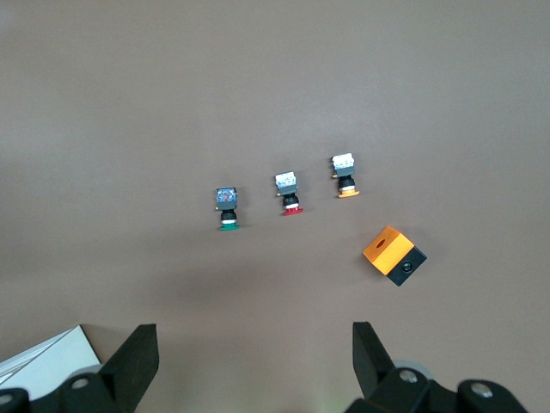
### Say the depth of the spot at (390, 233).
602 mm

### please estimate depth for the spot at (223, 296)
664 mm

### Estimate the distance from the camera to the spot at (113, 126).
627 mm

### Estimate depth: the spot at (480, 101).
606 mm

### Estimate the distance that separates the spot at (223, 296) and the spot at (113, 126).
391 mm

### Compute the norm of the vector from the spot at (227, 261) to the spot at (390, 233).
314 mm

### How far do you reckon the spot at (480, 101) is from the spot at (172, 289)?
688 mm

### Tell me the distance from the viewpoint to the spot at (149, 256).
657 mm

